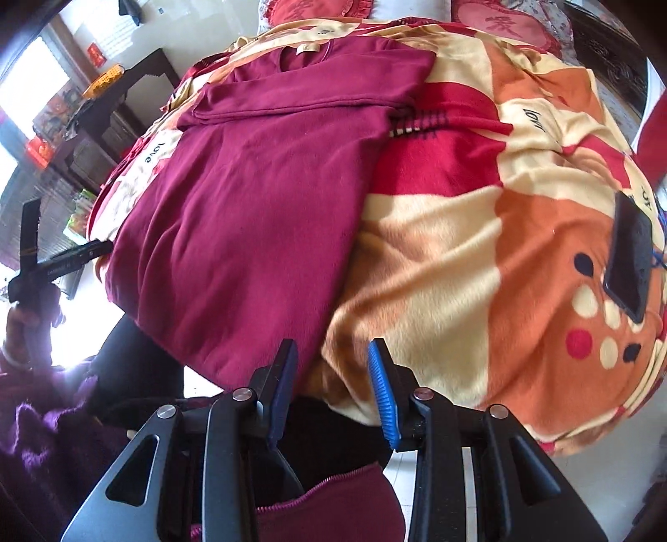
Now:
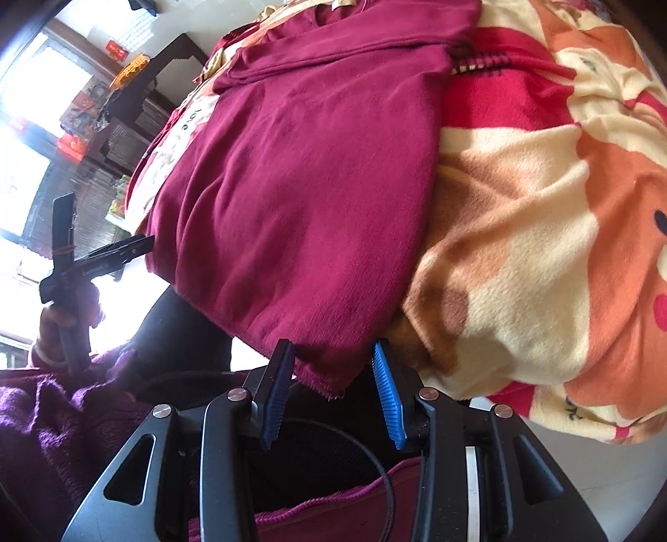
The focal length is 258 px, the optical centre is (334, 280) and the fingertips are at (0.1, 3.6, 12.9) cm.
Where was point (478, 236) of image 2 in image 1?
[380, 297]
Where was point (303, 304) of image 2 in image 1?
[245, 346]
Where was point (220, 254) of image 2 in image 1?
[177, 297]
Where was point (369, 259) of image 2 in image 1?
[295, 315]
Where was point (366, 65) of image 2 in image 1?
[314, 123]
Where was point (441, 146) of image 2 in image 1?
[364, 214]
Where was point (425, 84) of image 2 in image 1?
[360, 151]
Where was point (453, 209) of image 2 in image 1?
[365, 272]
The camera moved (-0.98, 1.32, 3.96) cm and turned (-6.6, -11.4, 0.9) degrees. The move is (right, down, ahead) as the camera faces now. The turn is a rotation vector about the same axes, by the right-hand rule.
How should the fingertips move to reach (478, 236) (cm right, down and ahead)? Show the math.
Same point in image 1: (380, 297)
Lens distortion: too large to triangulate
Estimated depth ≈ 11.1 cm
Right of the camera ≈ 7.1 cm
Down from the camera ≈ -2.2 cm
From the fingertips = (right, down, depth) - fingertips = (7.1, -2.2, 11.1) - (0.1, 3.6, 12.9) = (7.0, -5.8, -1.8) cm
Between the fingers? no
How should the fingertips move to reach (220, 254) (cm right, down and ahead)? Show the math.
Same point in image 1: (177, 297)
Lens distortion: too large to triangulate
Estimated depth ≈ 20.5 cm
Right of the camera ≈ -9.8 cm
Down from the camera ≈ -2.3 cm
From the fingertips = (right, down, depth) - fingertips = (-9.8, -2.3, 20.5) - (0.1, 3.6, 12.9) = (-9.9, -5.9, 7.6) cm
Between the fingers? no
